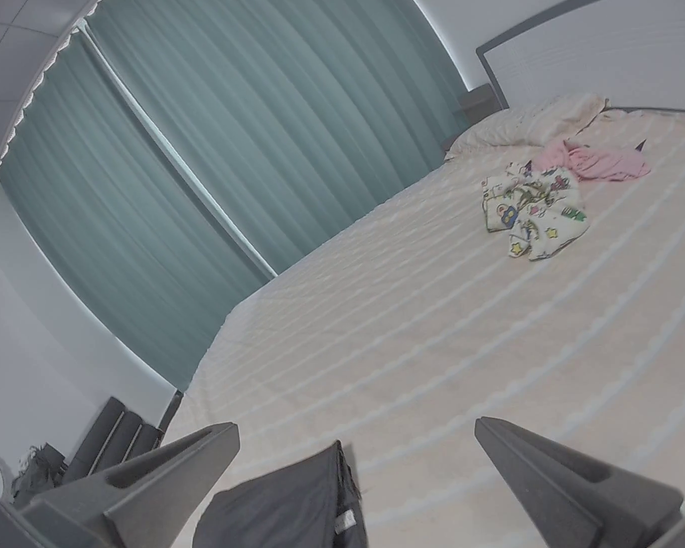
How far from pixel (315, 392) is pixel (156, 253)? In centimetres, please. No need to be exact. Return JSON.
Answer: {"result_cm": 179}
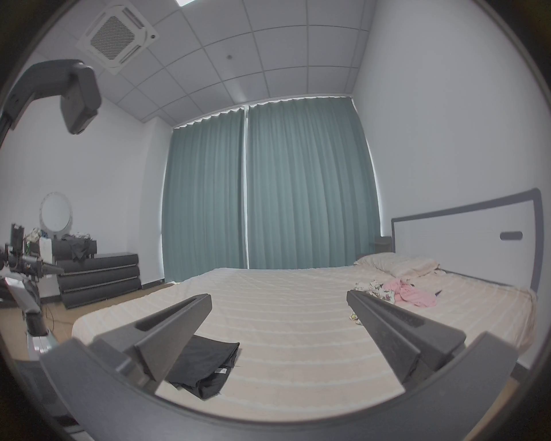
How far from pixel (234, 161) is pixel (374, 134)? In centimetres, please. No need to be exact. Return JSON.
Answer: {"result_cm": 198}
